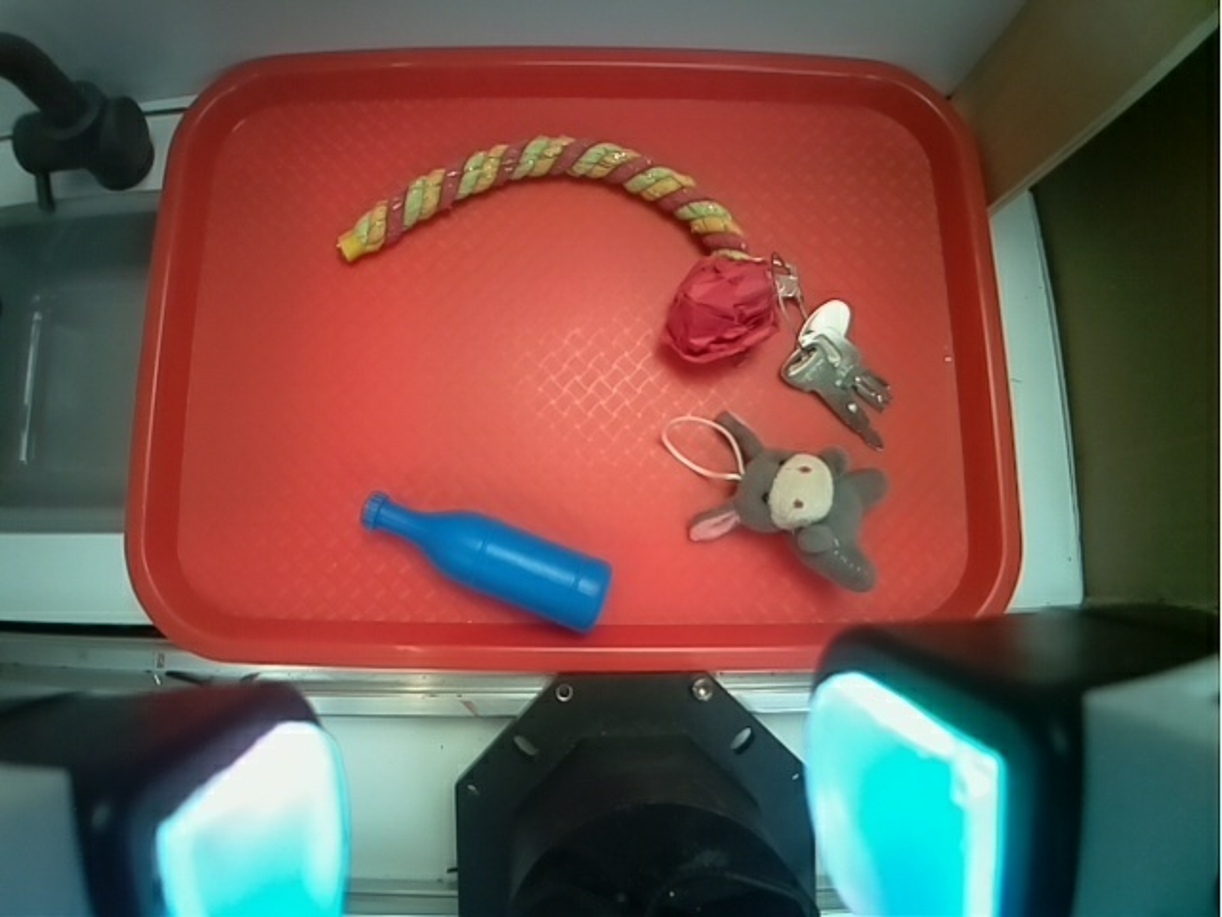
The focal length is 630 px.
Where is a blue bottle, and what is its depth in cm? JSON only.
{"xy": [495, 562], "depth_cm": 26.3}
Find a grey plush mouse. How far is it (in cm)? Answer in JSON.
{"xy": [802, 497], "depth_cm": 25.8}
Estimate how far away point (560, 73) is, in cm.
31.0
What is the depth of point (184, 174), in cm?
30.0
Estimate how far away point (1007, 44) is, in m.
0.28
